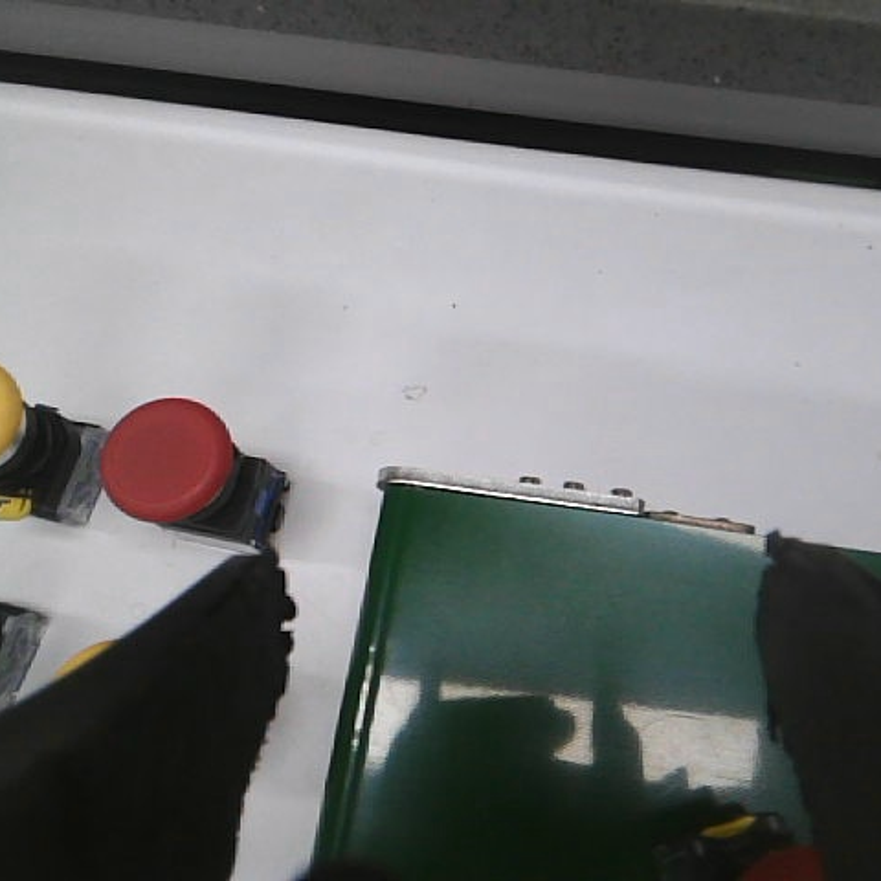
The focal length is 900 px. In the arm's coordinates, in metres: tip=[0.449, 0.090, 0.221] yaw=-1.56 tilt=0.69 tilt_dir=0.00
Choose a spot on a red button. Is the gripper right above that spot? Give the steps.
Red button: pixel (167, 461)
Spot straight below the gripper: (495, 692)
Offset right in the image: about -0.097 m
Offset up in the image: about 0.061 m
Image right, in the arm's axes = (cos(yaw), sin(yaw)) = (cos(-1.56), sin(-1.56)) = (0.011, -1.000)
Image up, in the arm's axes = (-sin(yaw), cos(yaw)) = (1.000, 0.011)
Move = offset right * image right + offset up * image up = -0.097 * (0.011, -1.000) + 0.061 * (1.000, 0.011) = (0.060, 0.098) m
Target = tip + move = (0.449, 0.090) + (0.060, 0.098) = (0.509, 0.188) m
Length of the move = sqrt(0.060^2 + 0.098^2) = 0.115 m
Lined up (within 0.02 m)? 0.115 >= 0.02, so no
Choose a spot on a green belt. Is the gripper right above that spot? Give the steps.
Green belt: pixel (557, 626)
Spot straight below the gripper: (495, 692)
Offset right in the image: about 0.017 m
Offset up in the image: about 0.018 m
Image right, in the arm's axes = (cos(yaw), sin(yaw)) = (cos(-1.56), sin(-1.56)) = (0.011, -1.000)
Image up, in the arm's axes = (-sin(yaw), cos(yaw)) = (1.000, 0.011)
Move = offset right * image right + offset up * image up = 0.017 * (0.011, -1.000) + 0.018 * (1.000, 0.011) = (0.018, -0.017) m
Target = tip + move = (0.449, 0.090) + (0.018, -0.017) = (0.467, 0.073) m
Length of the move = sqrt(0.018^2 + (-0.017)^2) = 0.025 m
Lined up (within 0.02 m)? 0.025 >= 0.02, so no
